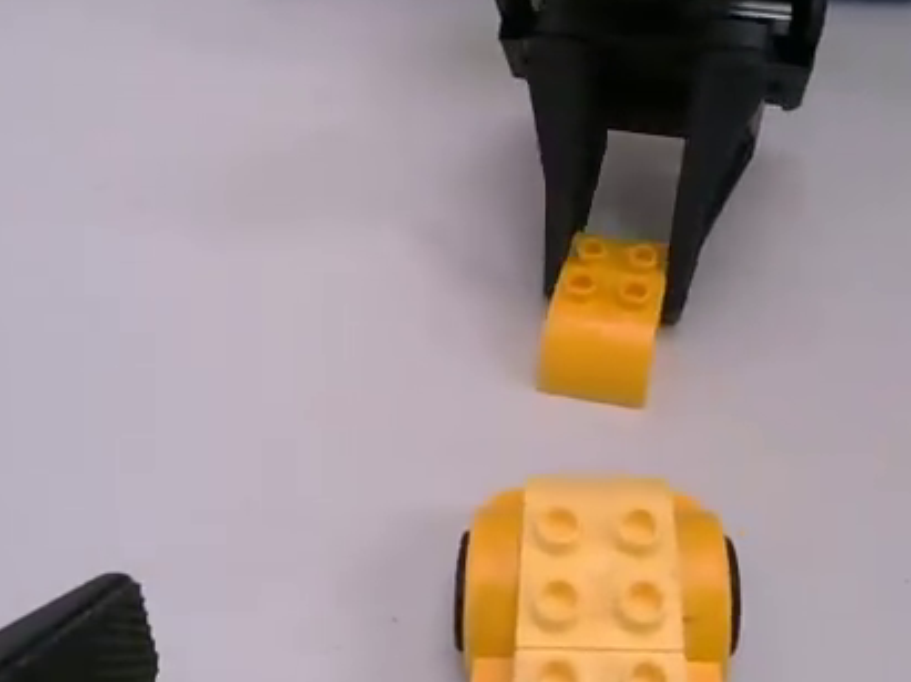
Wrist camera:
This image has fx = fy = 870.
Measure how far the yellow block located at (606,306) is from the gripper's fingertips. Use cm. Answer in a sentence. The yellow block located at (606,306) is located 15.9 cm from the end effector's fingertips.
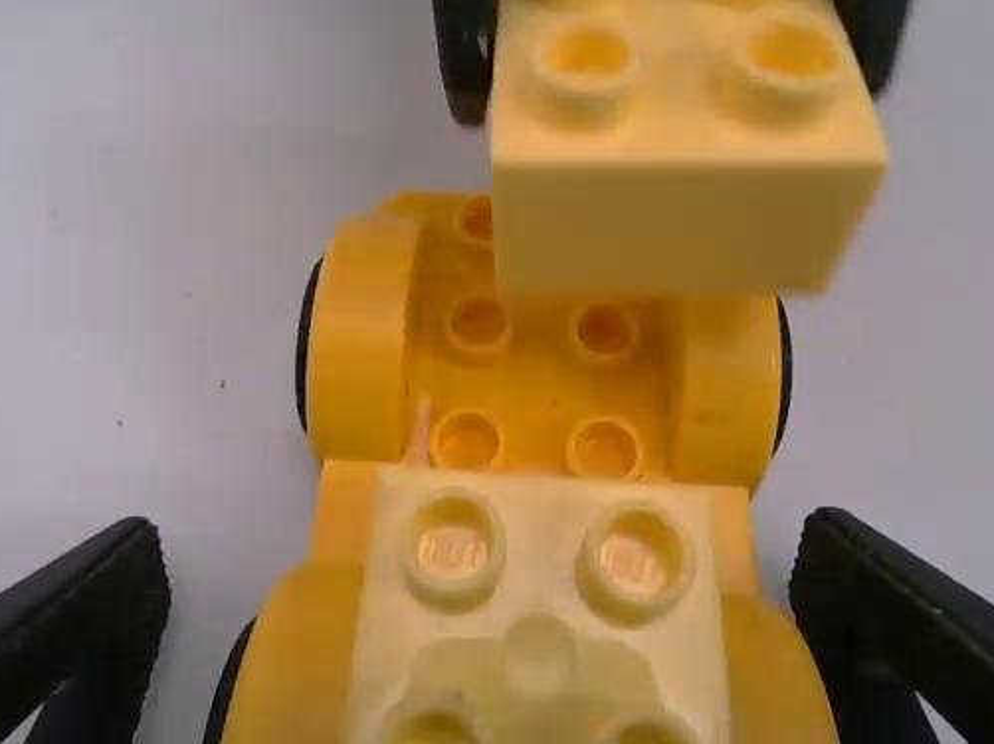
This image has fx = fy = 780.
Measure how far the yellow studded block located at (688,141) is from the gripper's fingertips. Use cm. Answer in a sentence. The yellow studded block located at (688,141) is located 5.8 cm from the end effector's fingertips.
